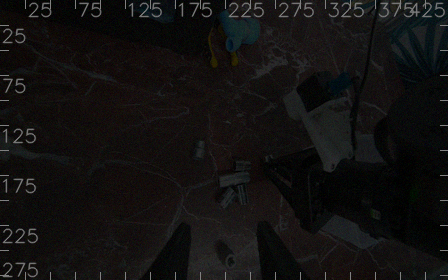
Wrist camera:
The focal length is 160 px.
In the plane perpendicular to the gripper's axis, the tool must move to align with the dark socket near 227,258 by 0.6 cm right and 12.0 cm down.
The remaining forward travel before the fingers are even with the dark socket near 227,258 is 4.7 cm.
